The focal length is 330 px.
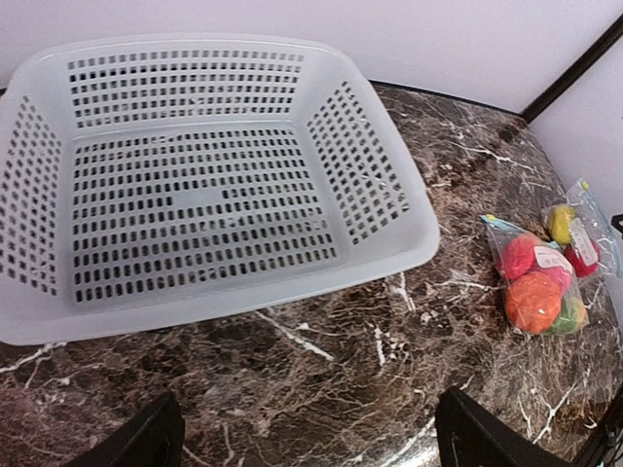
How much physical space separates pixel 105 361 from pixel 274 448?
0.521 feet

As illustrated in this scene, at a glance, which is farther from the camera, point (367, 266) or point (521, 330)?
point (521, 330)

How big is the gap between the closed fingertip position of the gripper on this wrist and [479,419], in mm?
49

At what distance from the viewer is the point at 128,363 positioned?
236mm

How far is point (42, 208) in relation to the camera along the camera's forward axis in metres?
0.224

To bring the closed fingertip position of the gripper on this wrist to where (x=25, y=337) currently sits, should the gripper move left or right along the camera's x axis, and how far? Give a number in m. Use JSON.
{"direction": "left", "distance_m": 0.157}

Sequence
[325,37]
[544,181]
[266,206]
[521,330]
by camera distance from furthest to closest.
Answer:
[544,181], [325,37], [521,330], [266,206]

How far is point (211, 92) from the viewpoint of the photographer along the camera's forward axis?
0.327 meters

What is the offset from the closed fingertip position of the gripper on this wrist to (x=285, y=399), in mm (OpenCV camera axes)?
(-18, 89, 174)

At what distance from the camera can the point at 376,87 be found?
0.511m

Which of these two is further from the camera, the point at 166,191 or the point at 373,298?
the point at 373,298

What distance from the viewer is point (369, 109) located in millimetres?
309

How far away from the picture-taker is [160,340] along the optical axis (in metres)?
0.254

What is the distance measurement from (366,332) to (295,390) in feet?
0.304

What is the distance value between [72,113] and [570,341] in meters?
0.778

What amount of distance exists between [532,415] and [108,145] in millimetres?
628

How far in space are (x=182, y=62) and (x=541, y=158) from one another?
794mm

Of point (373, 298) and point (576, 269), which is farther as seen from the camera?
point (576, 269)

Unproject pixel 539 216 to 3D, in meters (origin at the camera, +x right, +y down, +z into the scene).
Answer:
(0.457, -0.036, 0.533)

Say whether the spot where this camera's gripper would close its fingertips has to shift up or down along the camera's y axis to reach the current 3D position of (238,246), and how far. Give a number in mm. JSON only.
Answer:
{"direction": "up", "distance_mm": 43}

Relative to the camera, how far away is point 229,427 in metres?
0.241

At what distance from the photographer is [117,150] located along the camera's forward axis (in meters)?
0.305

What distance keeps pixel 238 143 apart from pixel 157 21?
20.3cm

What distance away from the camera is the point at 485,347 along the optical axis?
358 mm

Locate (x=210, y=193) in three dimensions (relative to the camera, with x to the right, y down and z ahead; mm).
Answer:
(-92, -41, 321)

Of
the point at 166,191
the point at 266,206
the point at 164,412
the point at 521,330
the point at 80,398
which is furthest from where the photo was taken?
the point at 521,330

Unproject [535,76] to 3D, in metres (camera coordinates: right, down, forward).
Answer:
(0.571, -0.389, 0.617)
